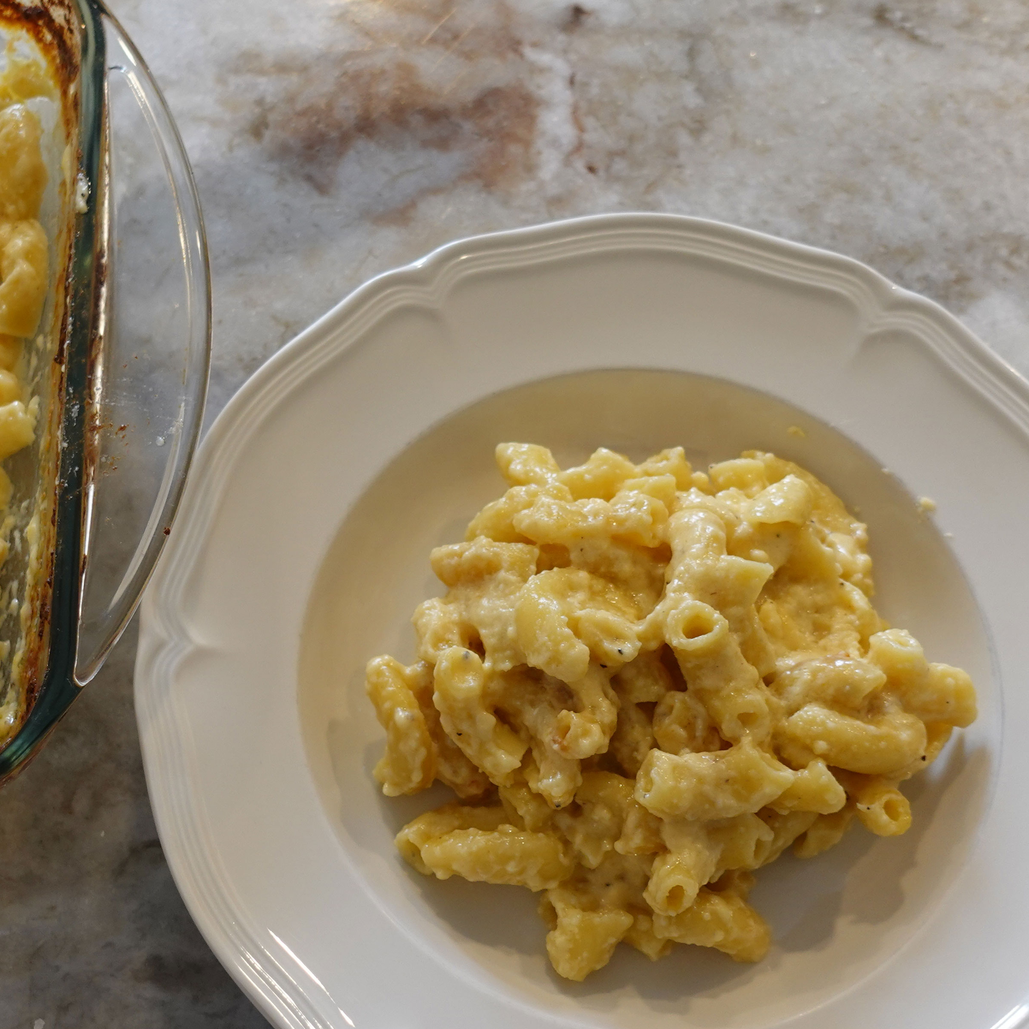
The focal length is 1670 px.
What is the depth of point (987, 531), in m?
0.40
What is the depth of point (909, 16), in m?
0.48
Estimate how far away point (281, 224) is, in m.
0.47
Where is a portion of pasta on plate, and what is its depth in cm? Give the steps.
Location: (655, 697)
Edges: (377, 768), (909, 636)
Span in the image = sqrt((909 - 377)^2 + (768 - 636)^2) = 548 px
Actual span ≈ 12.8 cm
Depth = focal length * actual span / span in the image = 1670 * 12.8 / 548 = 39.0 cm
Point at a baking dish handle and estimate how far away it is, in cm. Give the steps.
Location: (138, 349)
Edges: (83, 683), (118, 24)
Span in the image = sqrt((118 - 83)^2 + (683 - 24)^2) = 660 px
Actual span ≈ 15.7 cm
Depth = focal length * actual span / span in the image = 1670 * 15.7 / 660 = 39.7 cm
